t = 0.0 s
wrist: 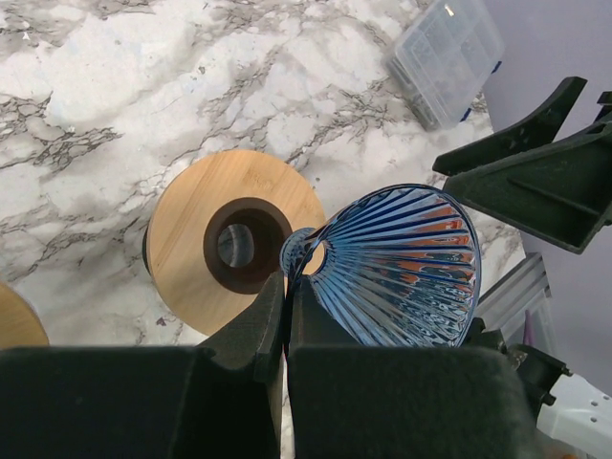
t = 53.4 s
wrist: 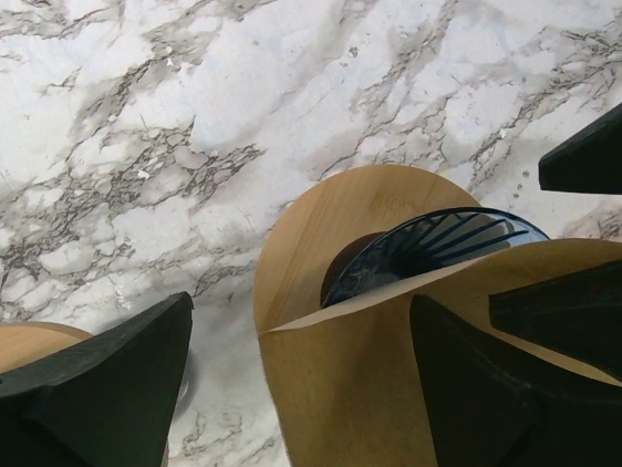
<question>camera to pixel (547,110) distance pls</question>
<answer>345 millimeters</answer>
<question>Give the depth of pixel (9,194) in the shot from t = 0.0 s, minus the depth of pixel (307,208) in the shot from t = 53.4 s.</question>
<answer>93 millimeters</answer>
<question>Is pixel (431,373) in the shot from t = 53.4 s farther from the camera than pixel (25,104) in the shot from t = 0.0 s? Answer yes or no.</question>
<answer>no</answer>
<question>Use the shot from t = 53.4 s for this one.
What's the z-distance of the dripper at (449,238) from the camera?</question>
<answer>143 millimeters</answer>
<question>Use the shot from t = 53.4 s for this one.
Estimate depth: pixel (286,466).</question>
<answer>333 millimeters</answer>
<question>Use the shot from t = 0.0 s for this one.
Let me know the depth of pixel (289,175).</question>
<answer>253 millimeters</answer>
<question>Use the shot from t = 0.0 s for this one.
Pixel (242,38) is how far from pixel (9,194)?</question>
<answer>260 millimeters</answer>
